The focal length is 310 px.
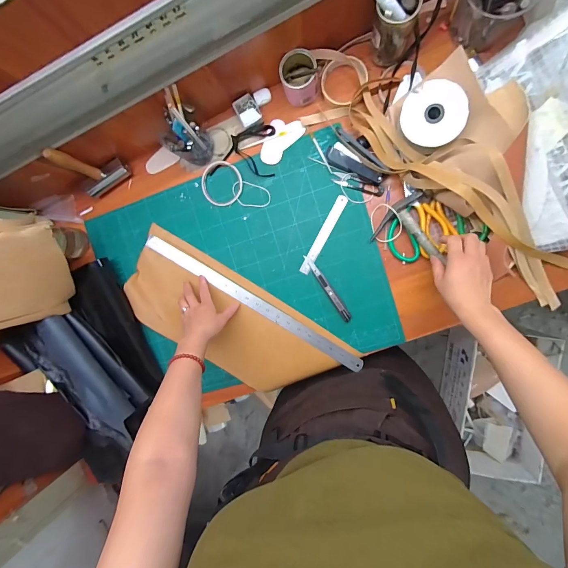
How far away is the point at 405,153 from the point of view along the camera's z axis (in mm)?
566

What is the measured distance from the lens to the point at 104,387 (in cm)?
65.7

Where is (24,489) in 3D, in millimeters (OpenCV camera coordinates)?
(-501, 396, 604)

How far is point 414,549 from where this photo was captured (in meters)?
0.203

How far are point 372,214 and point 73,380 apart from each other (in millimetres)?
703

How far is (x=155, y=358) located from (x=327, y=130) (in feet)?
1.967

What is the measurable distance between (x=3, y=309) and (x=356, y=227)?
66.3cm

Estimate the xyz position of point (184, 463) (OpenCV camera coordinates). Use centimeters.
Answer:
(-11.8, 21.3, 37.1)

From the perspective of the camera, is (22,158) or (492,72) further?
(22,158)

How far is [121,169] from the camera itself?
65.4 cm

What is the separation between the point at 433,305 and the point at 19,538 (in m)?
1.631

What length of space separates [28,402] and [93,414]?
4.81 inches

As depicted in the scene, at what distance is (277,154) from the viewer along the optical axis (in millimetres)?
622

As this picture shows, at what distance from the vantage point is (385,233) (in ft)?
1.975

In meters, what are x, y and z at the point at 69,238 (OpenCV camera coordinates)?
(-0.478, -0.101, 0.697)

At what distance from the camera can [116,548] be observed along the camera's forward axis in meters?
0.291

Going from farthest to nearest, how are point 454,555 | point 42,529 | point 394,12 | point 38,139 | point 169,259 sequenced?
point 42,529 → point 169,259 → point 38,139 → point 394,12 → point 454,555

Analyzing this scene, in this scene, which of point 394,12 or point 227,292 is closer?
point 394,12

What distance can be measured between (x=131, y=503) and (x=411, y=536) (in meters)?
0.275

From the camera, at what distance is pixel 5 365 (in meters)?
0.650

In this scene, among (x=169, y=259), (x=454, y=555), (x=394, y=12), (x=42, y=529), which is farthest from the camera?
(x=42, y=529)

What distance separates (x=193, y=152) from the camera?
594 millimetres

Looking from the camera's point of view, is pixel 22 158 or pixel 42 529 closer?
pixel 22 158
